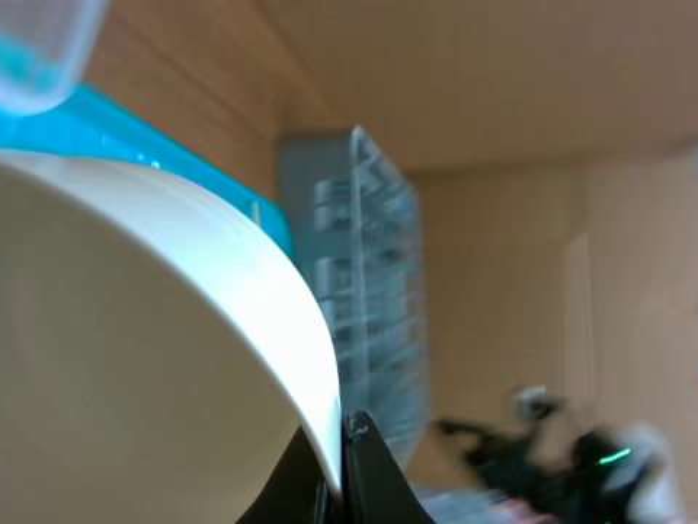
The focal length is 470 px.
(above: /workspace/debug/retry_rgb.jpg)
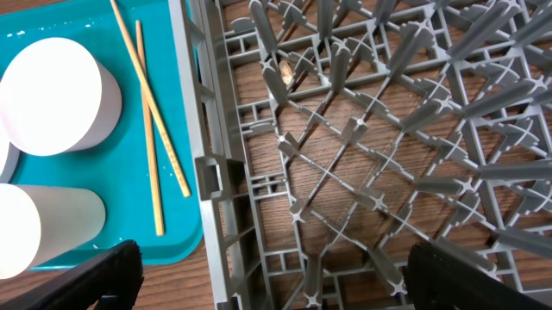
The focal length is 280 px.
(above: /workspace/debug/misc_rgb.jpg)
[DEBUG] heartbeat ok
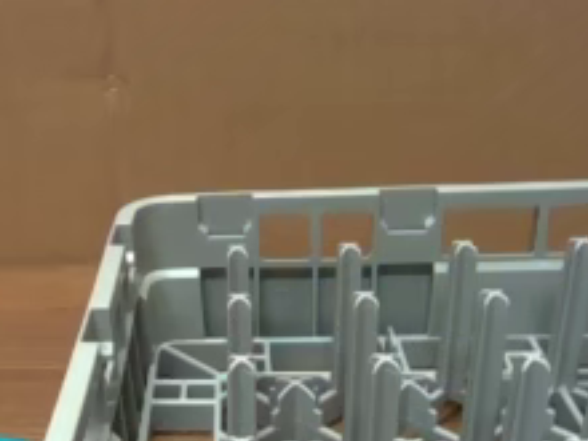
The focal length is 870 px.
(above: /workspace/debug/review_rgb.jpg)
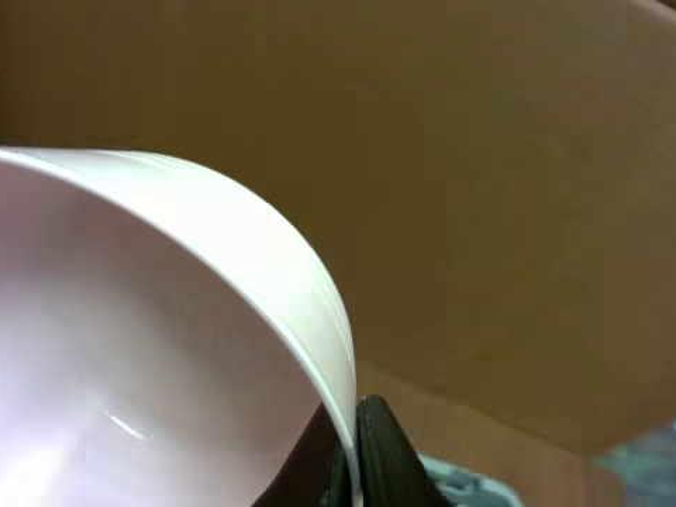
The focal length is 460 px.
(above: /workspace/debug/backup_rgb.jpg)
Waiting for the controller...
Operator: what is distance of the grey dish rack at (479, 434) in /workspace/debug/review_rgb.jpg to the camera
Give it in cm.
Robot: Estimated at 40.4 centimetres.
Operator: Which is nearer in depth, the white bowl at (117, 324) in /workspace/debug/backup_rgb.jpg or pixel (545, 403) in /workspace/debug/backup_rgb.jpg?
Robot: It's the white bowl at (117, 324) in /workspace/debug/backup_rgb.jpg.
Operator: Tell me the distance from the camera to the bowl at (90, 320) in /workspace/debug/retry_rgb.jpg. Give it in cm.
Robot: Depth: 11.2 centimetres.
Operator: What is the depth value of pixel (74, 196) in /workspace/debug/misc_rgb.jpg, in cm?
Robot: Maybe 27.4 centimetres.
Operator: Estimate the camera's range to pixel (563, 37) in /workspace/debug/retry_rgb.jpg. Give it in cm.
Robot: 64.1 centimetres or so.
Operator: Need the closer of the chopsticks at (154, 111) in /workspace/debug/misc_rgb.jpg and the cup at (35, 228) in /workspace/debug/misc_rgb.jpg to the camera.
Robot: That's the cup.
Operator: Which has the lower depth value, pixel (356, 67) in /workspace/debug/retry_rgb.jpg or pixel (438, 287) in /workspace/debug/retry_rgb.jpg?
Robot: Pixel (356, 67) in /workspace/debug/retry_rgb.jpg is in front.
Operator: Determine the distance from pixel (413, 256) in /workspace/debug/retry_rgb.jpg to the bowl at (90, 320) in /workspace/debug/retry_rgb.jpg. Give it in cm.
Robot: Roughly 96.2 centimetres in a straight line.
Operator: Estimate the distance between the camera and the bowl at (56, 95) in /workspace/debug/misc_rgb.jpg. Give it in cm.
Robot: 28.6 centimetres.
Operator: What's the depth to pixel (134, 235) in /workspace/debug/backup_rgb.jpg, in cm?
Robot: Its depth is about 12.5 centimetres.
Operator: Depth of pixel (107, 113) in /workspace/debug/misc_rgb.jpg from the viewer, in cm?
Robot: Roughly 28.6 centimetres.
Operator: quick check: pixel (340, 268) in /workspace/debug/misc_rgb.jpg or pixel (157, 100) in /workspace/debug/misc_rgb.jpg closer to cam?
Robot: Pixel (340, 268) in /workspace/debug/misc_rgb.jpg is closer to the camera.
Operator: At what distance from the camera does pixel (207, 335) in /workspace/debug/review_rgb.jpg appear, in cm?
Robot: Depth: 48.6 centimetres.
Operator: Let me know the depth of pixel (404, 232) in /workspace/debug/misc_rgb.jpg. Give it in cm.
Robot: Estimated at 25.4 centimetres.
